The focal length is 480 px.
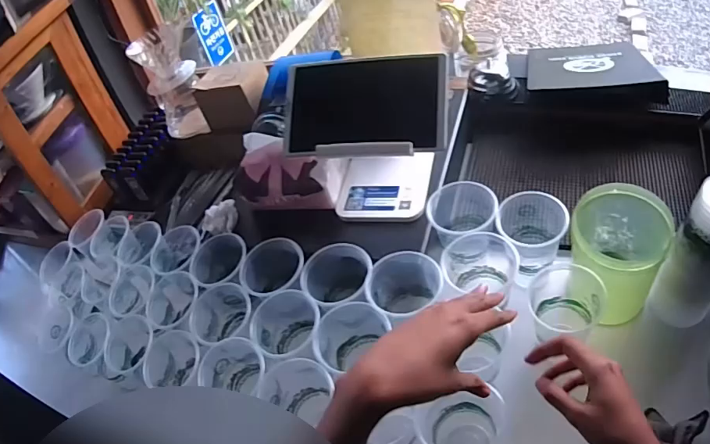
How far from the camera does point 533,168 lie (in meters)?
0.75

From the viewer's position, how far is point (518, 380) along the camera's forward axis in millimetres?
514

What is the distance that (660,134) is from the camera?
0.69m

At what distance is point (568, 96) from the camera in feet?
2.51

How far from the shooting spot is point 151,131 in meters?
0.96

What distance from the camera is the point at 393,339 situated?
341 mm

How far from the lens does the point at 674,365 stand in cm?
49.4

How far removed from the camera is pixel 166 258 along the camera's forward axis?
0.74 m

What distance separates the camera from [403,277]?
1.907 feet
